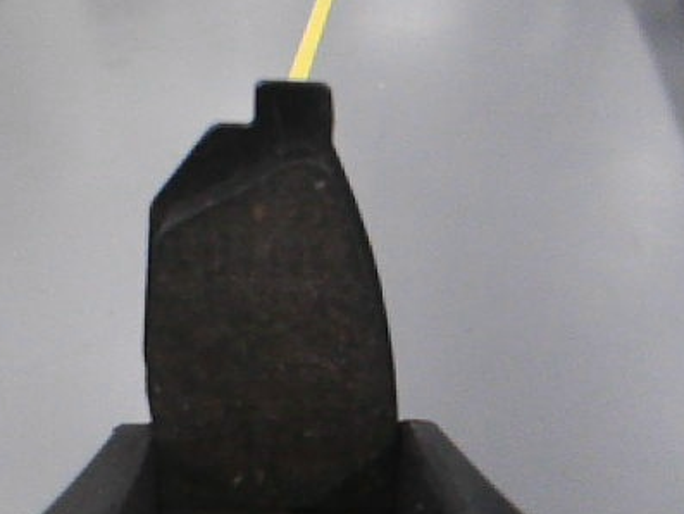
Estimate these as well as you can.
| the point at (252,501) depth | 0.4 feet |
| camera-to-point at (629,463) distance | 4.6 feet |
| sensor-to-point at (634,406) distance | 4.9 feet |
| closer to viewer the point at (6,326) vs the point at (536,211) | The point at (6,326) |
